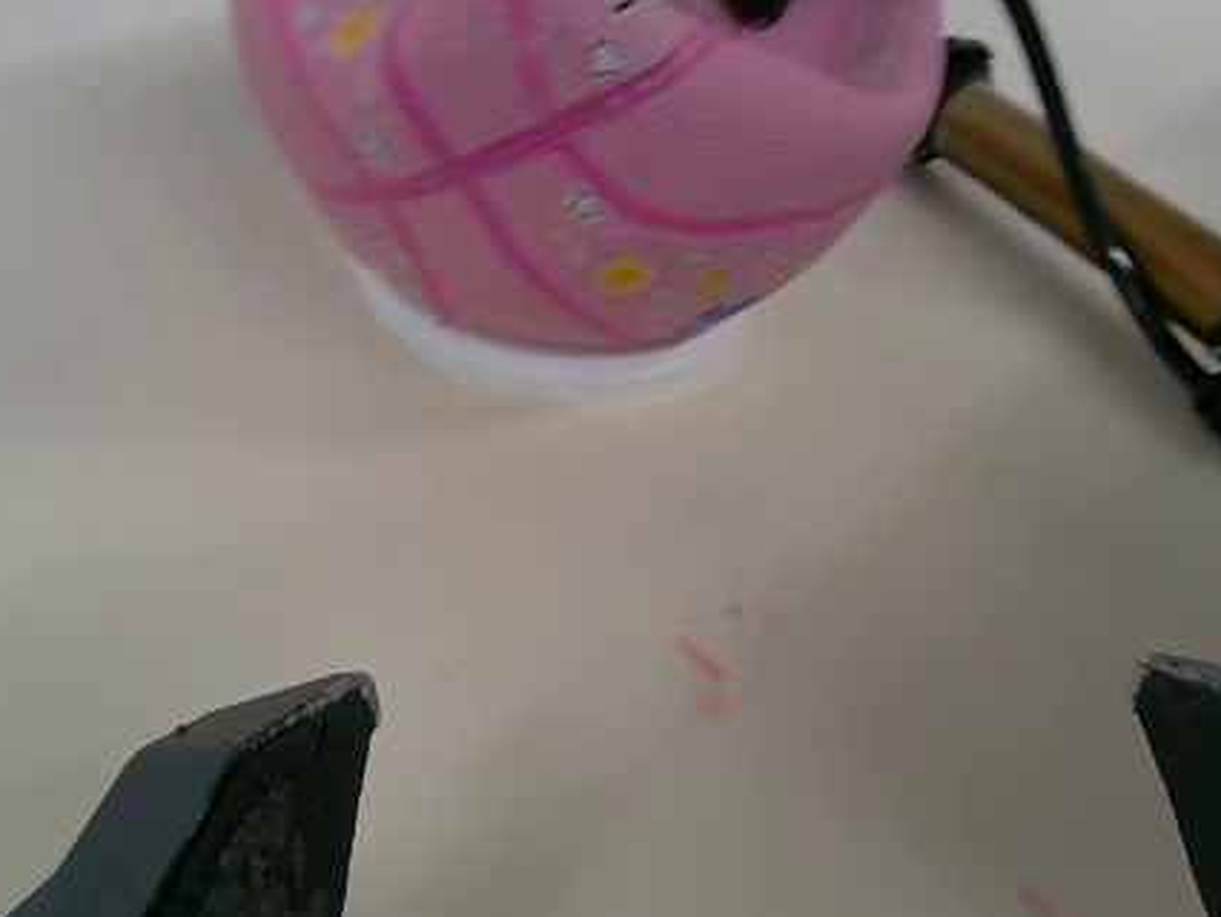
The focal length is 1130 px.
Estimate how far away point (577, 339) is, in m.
0.263
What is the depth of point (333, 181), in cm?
24.0
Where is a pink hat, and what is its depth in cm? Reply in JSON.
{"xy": [520, 101], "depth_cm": 20.8}
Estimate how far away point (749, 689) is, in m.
0.253
